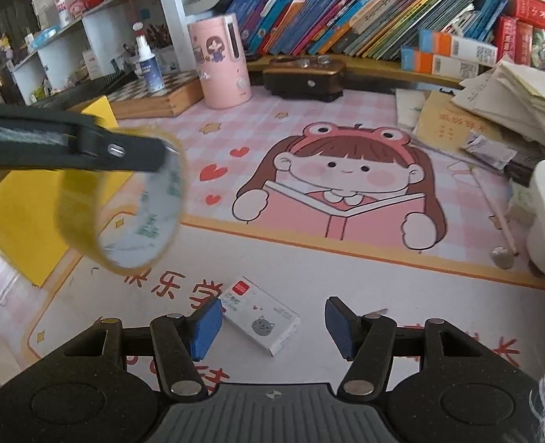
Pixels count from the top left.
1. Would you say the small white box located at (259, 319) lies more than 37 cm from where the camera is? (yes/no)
no
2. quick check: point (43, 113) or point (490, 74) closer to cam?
point (43, 113)
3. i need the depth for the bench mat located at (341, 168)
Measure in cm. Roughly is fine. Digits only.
30
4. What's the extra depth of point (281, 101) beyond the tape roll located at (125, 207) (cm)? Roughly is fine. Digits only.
14
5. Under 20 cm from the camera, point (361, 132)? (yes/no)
no
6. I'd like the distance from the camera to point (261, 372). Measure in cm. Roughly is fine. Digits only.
17
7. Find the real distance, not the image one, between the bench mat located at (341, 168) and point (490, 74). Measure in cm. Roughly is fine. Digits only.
35
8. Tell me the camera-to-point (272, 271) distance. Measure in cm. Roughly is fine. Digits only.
22
